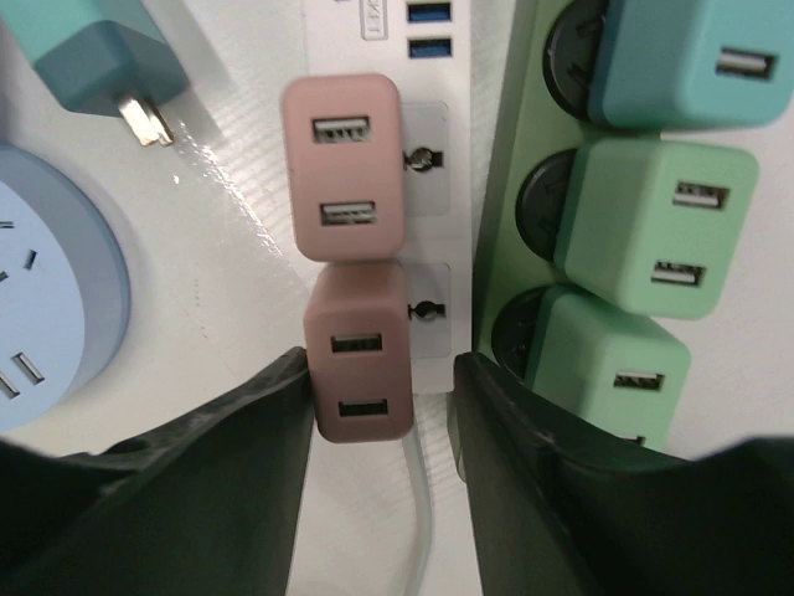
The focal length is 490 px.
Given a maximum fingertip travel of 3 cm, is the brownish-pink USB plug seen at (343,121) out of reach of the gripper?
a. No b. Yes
b

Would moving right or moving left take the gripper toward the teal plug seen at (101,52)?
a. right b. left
b

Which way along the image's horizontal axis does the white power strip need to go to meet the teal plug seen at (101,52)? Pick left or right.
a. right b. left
b

